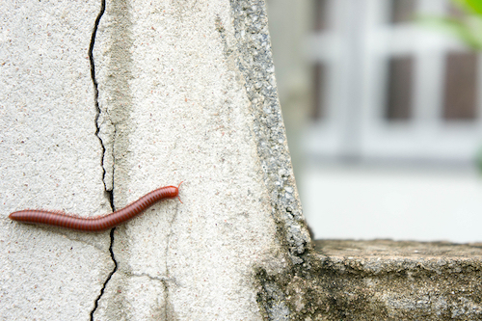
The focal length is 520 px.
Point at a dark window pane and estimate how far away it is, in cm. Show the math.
Location: (460, 86)
Opposite edges: (458, 119), (462, 53)
Size in the image = √((462 - 458)² + (119 - 53)²) = 66 px
Physical size ≈ 29.0 cm
Depth = focal length × physical size / size in the image = 520 × 29.0 / 66 = 228.5 cm
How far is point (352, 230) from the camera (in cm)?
247.7
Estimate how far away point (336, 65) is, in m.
2.493
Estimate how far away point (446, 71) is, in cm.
229.1
